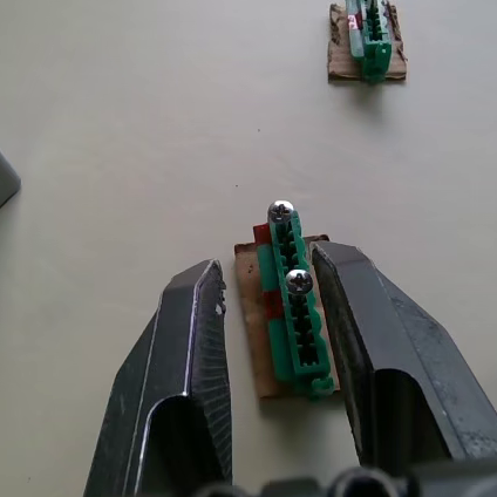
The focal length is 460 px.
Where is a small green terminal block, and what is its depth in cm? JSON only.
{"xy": [298, 346], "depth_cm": 10.3}
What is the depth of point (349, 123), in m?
0.146
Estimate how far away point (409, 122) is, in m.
0.146
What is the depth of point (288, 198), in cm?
13.2
